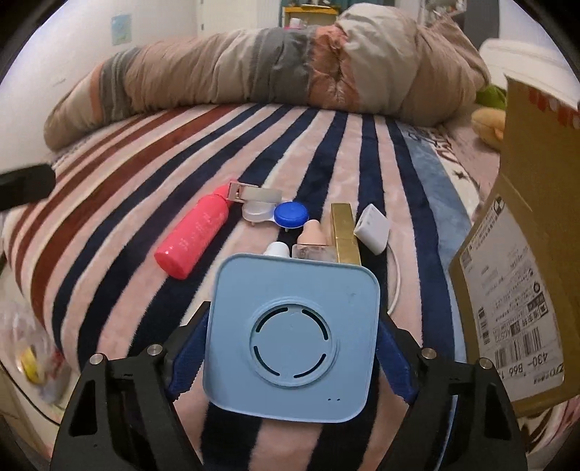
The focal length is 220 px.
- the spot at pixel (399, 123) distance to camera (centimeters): 48
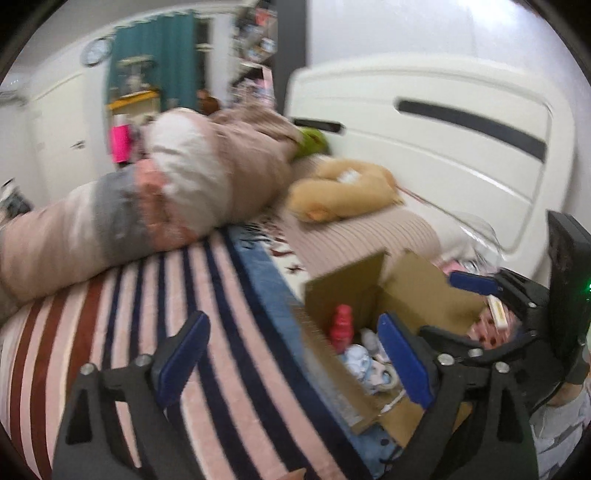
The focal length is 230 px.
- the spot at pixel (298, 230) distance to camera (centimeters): 60
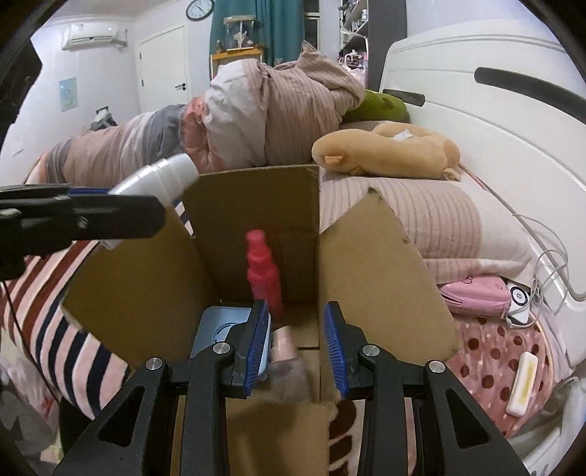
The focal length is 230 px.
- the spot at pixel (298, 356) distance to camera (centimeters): 21
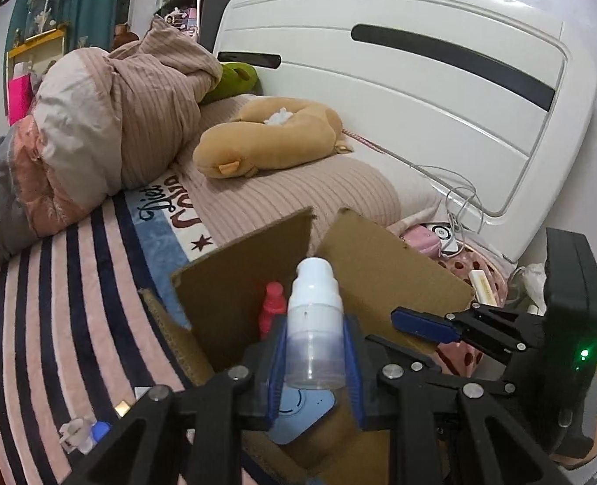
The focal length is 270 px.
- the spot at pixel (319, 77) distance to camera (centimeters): 69
